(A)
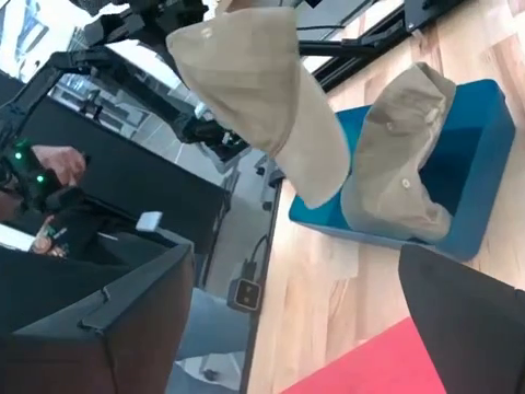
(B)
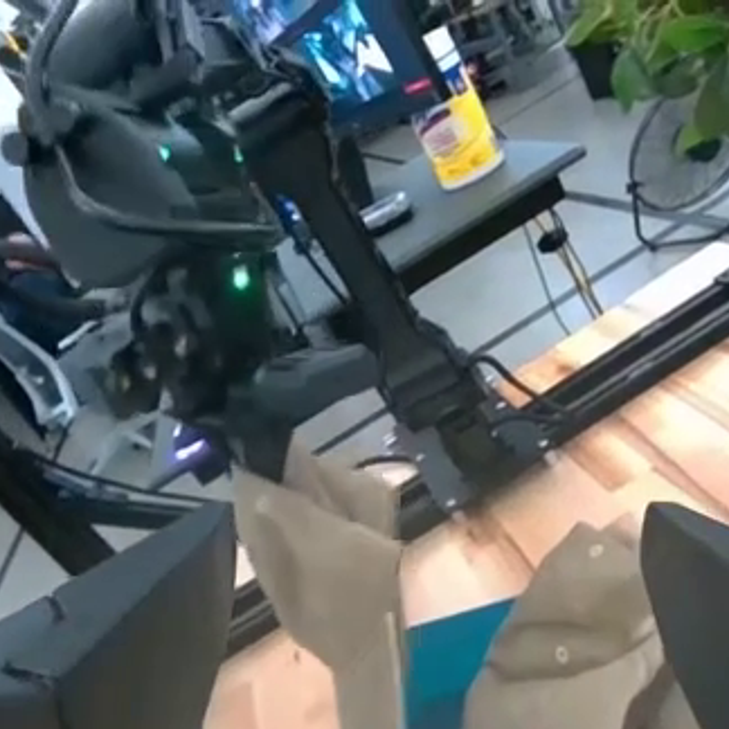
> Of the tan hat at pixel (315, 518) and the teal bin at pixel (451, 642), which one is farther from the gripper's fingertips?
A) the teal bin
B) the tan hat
A
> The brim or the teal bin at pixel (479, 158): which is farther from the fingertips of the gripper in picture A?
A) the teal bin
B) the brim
A
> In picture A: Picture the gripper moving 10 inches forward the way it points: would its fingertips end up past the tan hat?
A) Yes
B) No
A
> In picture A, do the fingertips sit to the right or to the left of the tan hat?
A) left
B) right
A
